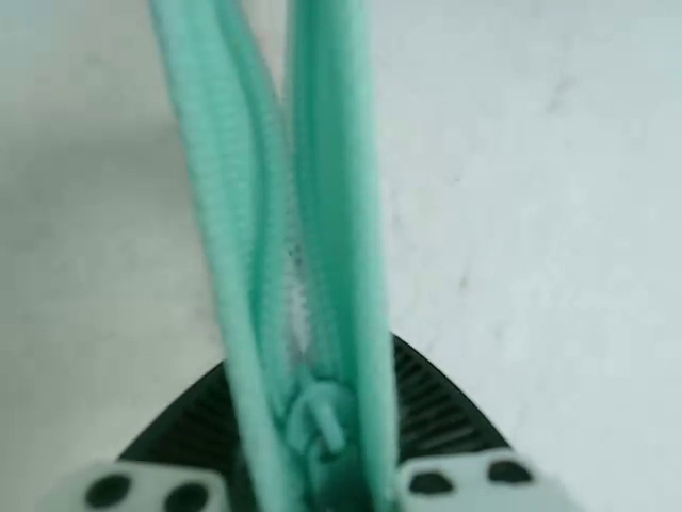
Estimate the real-world distance between the spot at (126, 386) and the spot at (630, 142). Measure in cm. Round it.
It comes to 28cm.
Estimate the real-world distance between the spot at (502, 331) and the spot at (460, 300). Measure in cm. Round it.
It comes to 3cm.
Estimate the real-world distance between the spot at (455, 346) and the spot at (568, 164). Measure in cm. Round it.
It comes to 11cm.
What is the depth value of the spot at (126, 386) in cm? Round it.
Close to 23cm.
Give me the range from the camera to the spot at (155, 269). Measure in cm. Round it.
Maybe 23cm.
What's the depth to the spot at (502, 331) in cm? Round it.
Maybe 25cm.
Estimate depth: the spot at (568, 164). Measure in cm. Round it.
It's about 25cm away.
how far away is the spot at (630, 142) from the camera in this shot
Measure in cm. Round it.
About 25cm.
